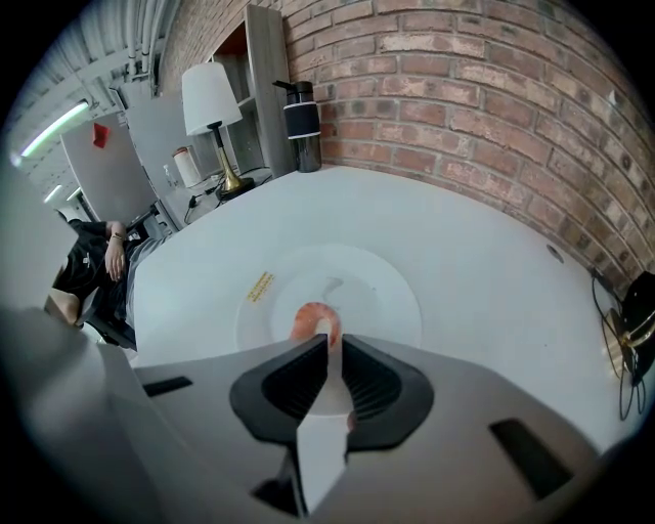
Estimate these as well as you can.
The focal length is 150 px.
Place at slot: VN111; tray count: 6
What's the depth to the shrimp at (309, 320), in centimetres? about 11.9cm
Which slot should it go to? Slot VN111
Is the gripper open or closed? The gripper is nearly closed, with a flat utensil held between its jaws.
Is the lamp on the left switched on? No, the lamp on the left looks unlit.
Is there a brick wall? Yes, behind the table.
